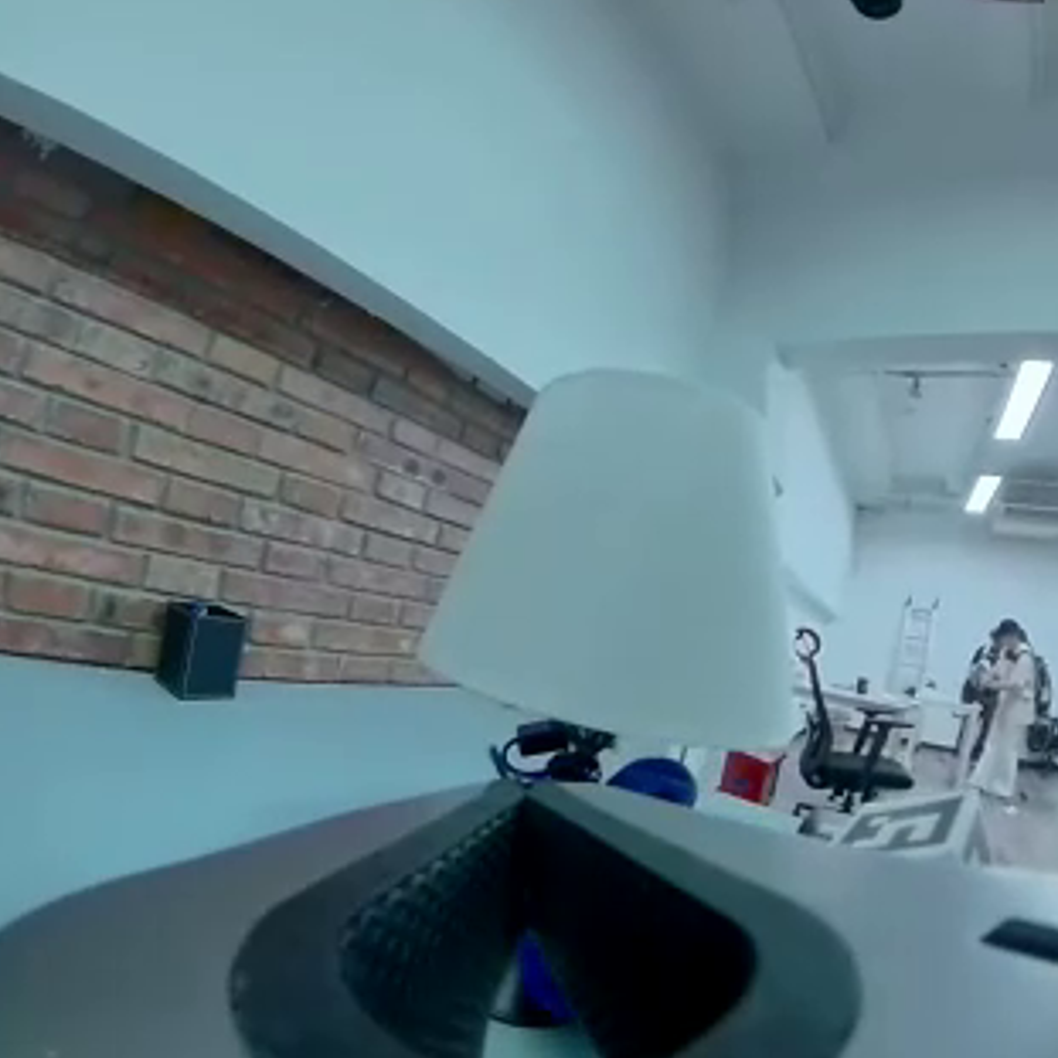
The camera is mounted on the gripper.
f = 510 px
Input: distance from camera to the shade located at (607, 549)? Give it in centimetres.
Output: About 22.0 centimetres.
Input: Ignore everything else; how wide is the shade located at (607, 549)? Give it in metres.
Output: 0.153 metres or so.
